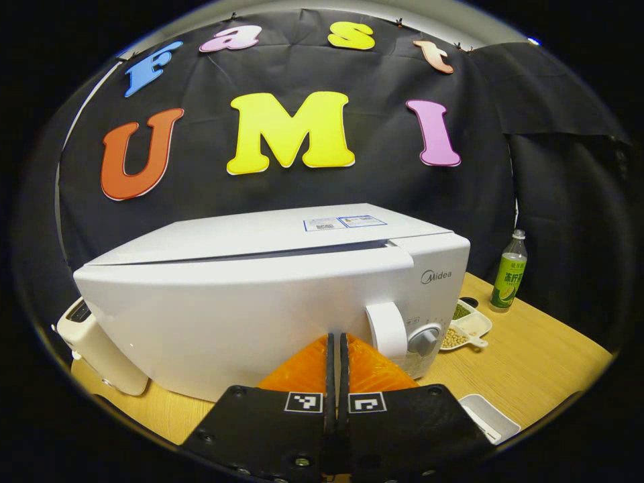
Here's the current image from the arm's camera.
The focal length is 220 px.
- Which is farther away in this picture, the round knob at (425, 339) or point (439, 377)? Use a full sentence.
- Comparing point (439, 377) and the round knob at (425, 339), the more distant object is point (439, 377).
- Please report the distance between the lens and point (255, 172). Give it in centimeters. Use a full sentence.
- The estimated depth of point (255, 172) from the camera is 54 cm.
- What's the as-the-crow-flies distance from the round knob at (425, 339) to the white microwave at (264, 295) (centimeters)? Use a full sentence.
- As the crow flies, the round knob at (425, 339) to the white microwave at (264, 295) is 16 cm.
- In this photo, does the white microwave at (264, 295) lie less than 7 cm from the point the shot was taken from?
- No
